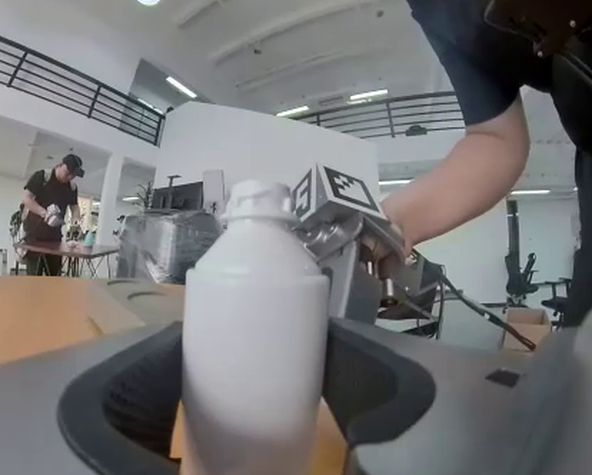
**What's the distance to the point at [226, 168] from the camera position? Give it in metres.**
The point at [226, 168] sits about 4.090 metres away.

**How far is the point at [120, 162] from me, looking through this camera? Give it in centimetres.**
Estimated at 417.5 centimetres.

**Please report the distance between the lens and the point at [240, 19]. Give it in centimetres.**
Roughly 468.1 centimetres from the viewpoint.

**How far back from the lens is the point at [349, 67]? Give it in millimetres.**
6937 millimetres from the camera.

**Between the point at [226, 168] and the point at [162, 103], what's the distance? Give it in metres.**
The distance is about 5.845 metres.

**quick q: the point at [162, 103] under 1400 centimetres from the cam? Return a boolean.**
true

